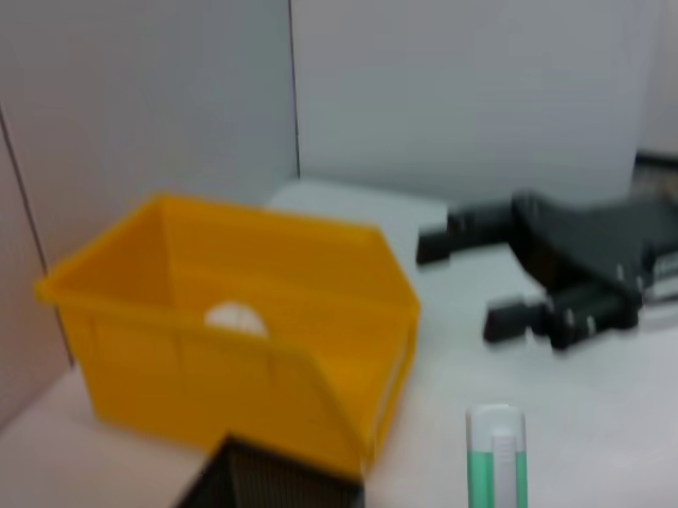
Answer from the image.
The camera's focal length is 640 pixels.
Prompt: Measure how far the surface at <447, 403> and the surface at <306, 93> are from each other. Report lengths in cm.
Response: 45.7 cm

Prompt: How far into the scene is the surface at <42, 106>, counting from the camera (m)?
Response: 0.453 m

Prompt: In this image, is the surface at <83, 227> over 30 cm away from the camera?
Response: yes

